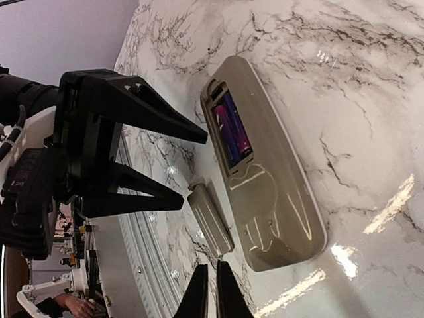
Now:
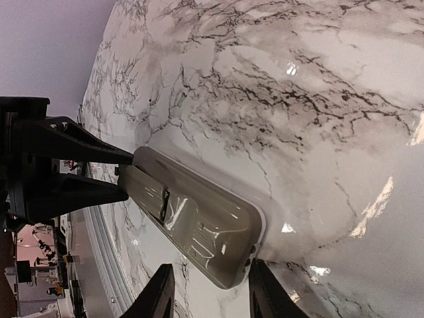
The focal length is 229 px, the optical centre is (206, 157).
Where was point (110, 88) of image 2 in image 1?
[151, 46]
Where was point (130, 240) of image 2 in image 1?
hidden
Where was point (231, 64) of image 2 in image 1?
[316, 8]
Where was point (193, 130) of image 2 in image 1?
[271, 72]
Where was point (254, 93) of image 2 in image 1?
[346, 34]
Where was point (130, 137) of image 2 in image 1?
[179, 90]
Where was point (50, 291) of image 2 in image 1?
[63, 262]
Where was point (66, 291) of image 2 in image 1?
[82, 261]
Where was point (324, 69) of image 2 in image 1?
[419, 17]
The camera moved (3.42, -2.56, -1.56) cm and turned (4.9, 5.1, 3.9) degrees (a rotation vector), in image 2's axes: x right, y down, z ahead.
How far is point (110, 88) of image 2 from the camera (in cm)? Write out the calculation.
Same point in image 1: (151, 46)
Lens distortion: too large to triangulate
Depth: about 35.5 cm
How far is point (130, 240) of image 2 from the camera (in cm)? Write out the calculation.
Same point in image 1: hidden, so can't triangulate
Depth: about 23.6 cm
